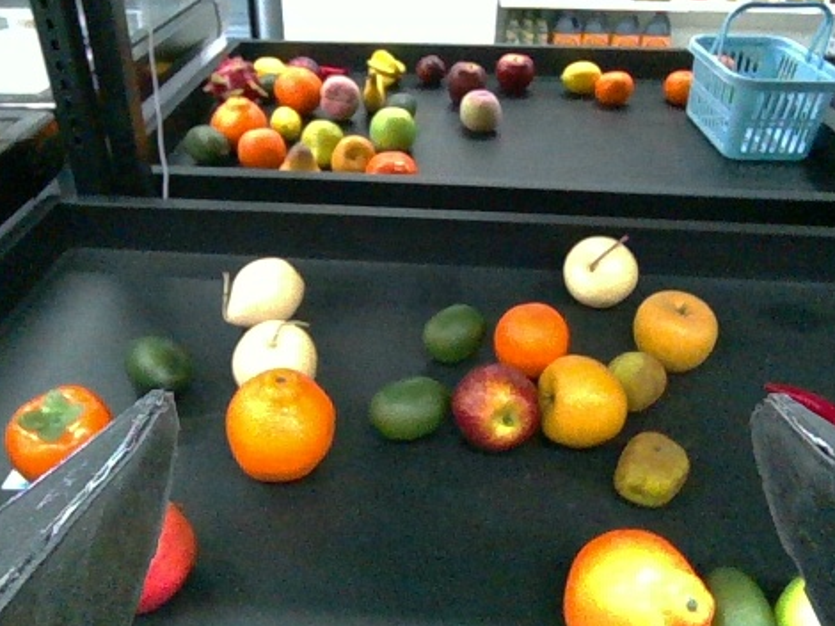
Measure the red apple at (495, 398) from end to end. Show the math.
Real size ≈ 8.3 cm
Opposite edges: (495, 363), (495, 450)
Size in the image = 450 - 363 = 87 px
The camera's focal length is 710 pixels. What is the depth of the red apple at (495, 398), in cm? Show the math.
Distance from the camera = focal length * real size / size in the image = 710 * 8.3 / 87 = 67.7 cm
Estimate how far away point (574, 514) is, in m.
0.619
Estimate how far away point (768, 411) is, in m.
0.096
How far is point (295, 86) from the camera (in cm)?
160.8
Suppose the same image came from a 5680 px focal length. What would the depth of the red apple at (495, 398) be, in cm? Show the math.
Distance from the camera = focal length * real size / size in the image = 5680 * 8.3 / 87 = 541.9 cm
